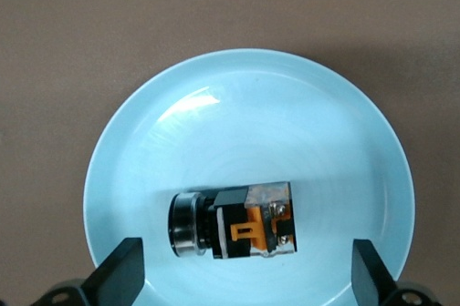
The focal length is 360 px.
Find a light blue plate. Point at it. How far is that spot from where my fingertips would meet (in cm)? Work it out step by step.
Where the fingertips would meet: at (248, 258), depth ≈ 16.4 cm
Light blue plate: at (232, 117), depth ≈ 20.5 cm
Ahead = object depth - fingertip depth = 20.5 - 16.4 = 4.1 cm
Right of the fingertips ≈ -1.2 cm
Down from the fingertips ≈ -6.7 cm
Distance = √(ahead² + right² + down²) = √(4.1² + (-1.2)² + (-6.7)²) = 7.9 cm
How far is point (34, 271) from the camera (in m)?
0.222
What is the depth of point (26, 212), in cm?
21.7
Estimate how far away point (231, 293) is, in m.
0.219
